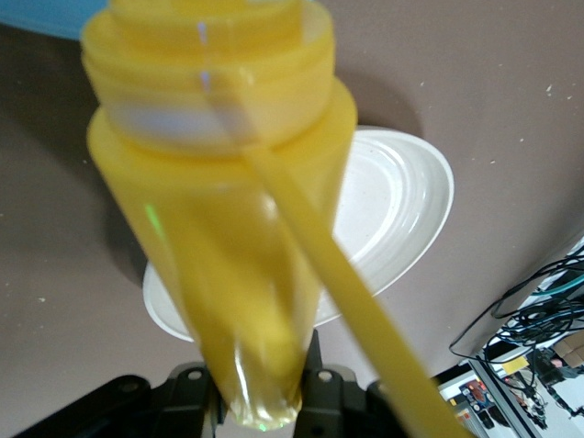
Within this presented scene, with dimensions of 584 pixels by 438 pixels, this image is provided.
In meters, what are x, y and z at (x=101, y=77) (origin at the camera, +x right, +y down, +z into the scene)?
(-0.043, -0.032, 0.079)

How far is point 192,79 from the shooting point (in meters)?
0.077

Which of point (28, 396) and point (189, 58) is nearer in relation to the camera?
point (189, 58)

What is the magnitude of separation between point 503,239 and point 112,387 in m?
0.416

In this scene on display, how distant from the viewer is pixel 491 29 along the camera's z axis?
178mm

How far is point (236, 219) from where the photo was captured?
0.072 meters

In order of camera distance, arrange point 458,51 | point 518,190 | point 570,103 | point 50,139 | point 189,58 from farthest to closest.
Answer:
1. point 518,190
2. point 570,103
3. point 458,51
4. point 50,139
5. point 189,58

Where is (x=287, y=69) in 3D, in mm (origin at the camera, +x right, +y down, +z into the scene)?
(-1, -44, 105)

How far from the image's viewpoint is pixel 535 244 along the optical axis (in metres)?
0.460

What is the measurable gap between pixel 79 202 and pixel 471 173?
261mm

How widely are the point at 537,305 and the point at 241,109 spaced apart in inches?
32.34

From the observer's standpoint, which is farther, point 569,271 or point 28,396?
point 569,271

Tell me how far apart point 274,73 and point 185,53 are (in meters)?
0.023

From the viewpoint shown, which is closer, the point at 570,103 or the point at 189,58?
the point at 189,58

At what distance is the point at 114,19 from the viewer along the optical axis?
89mm

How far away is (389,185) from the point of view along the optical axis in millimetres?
226

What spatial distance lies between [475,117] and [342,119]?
0.437ft

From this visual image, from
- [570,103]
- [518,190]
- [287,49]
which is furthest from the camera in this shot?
[518,190]

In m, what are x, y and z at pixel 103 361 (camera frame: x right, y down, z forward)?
(-0.148, 0.112, 0.277)

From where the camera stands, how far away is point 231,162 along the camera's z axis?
74 millimetres

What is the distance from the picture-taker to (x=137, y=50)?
83 millimetres

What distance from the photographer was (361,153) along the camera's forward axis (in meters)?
0.190
